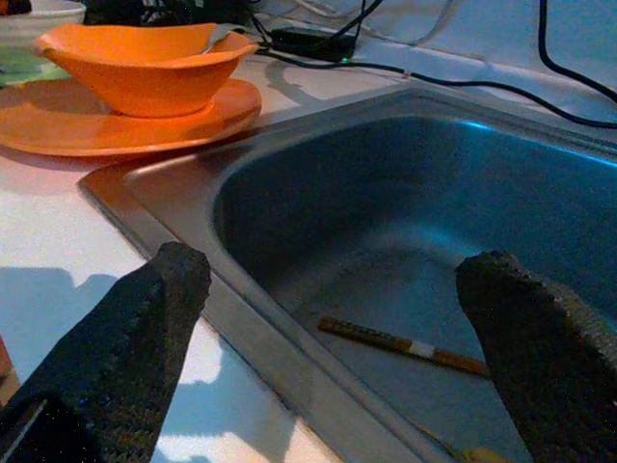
point (512, 105) depth beyond point (179, 144): 19.9 centimetres
camera-to-brown chopstick near (405, 347) distance: 36.7 centimetres
point (512, 105) ↔ the brown chopstick near (405, 347) distance: 30.6 centimetres
point (271, 103) depth (from camera): 40.8 centimetres
camera range to point (298, 354): 14.9 centimetres
viewer distance to point (335, 86): 47.7 centimetres
point (573, 386) depth value: 6.6 centimetres
